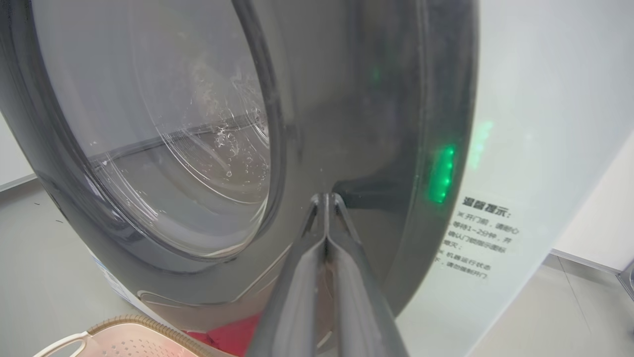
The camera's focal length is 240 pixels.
Operator: Compare the depth of point (531, 318) and point (482, 248). Which is farther? Reply in plain English.
Robot: Comparing point (482, 248) and point (531, 318), the more distant object is point (531, 318).
Operator: distance camera point (582, 142)
Reply in plain English.
Robot: The distance between the lens and point (582, 142) is 0.087 m.
Operator: Which of the two, point (106, 331) or point (469, 211), is further from the camera? Reply in plain English.
Robot: In this photo, of point (106, 331) and point (469, 211), the more distant one is point (106, 331).
Operator: So is point (499, 285) further from the camera than 0.06 m, would you say? (Y/N)
Robot: Y
Operator: If you measured straight from point (531, 318) to point (106, 331) with a ruler, what would you get? Reply in plain English.
Robot: The direct distance between point (531, 318) and point (106, 331) works out to 0.831 m.
